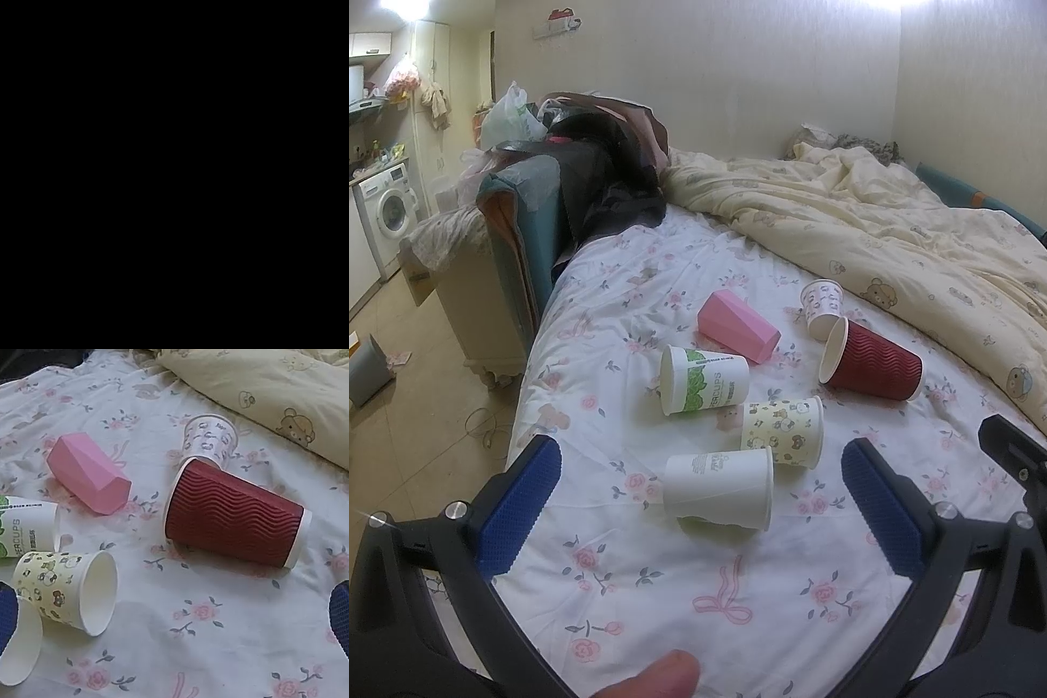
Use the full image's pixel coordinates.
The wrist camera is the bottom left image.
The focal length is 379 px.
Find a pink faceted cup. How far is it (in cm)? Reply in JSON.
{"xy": [92, 473], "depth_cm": 41.3}
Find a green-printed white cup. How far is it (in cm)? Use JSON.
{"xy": [15, 526], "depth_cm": 33.7}
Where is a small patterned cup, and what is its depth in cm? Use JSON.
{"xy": [211, 437], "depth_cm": 45.2}
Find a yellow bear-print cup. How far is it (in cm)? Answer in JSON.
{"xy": [67, 584], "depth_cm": 27.2}
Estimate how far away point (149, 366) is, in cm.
77.5
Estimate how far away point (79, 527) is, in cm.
40.8
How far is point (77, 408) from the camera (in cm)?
61.0
